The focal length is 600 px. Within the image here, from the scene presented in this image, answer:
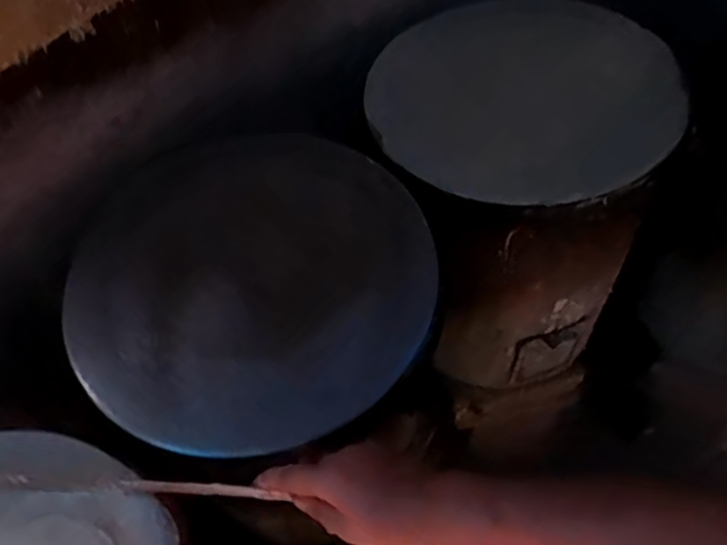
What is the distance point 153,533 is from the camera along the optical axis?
1.528 ft

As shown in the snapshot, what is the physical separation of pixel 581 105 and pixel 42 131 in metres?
0.776

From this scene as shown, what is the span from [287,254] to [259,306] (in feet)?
0.203

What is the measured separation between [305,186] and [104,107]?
30.7 cm

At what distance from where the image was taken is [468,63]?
37.10 inches

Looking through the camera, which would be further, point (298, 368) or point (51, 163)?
point (51, 163)

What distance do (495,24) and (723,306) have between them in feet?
1.836

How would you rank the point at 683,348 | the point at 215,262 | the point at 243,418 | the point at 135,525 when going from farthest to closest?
1. the point at 683,348
2. the point at 215,262
3. the point at 243,418
4. the point at 135,525

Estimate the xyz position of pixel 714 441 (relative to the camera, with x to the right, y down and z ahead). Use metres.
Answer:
(0.733, 0.355, 1.293)

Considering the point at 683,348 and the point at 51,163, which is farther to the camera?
the point at 683,348

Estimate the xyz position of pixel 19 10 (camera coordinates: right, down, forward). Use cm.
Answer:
(-64.8, -49.3, 108.8)

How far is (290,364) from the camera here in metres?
0.549

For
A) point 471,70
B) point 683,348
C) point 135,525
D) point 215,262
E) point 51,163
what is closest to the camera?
point 135,525

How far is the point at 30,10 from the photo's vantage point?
108.2 centimetres

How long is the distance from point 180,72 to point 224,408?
0.519 m

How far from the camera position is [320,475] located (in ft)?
1.442

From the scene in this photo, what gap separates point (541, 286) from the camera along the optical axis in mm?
819

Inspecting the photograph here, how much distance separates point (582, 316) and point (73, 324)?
703 millimetres

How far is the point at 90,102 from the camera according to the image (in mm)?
713

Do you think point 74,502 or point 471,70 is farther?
point 471,70

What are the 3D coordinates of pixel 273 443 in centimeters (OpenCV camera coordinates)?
(-7.7, 14.6, 50.5)

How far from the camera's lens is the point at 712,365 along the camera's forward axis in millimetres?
1107

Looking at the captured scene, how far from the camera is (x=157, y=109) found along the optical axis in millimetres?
820
